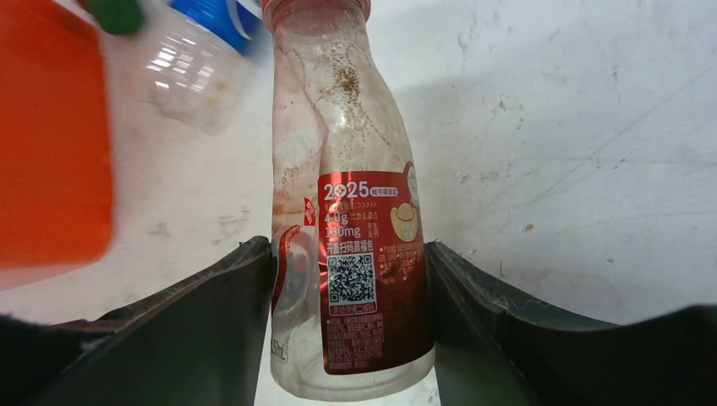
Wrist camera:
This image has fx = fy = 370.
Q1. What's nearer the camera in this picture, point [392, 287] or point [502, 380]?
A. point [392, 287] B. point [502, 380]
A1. B

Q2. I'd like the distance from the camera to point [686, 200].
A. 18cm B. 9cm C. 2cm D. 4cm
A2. A

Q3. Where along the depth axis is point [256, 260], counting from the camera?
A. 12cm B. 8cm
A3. A

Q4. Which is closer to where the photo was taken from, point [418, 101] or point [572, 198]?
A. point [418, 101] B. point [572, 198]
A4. B

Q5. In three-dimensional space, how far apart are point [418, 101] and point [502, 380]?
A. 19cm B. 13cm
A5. A

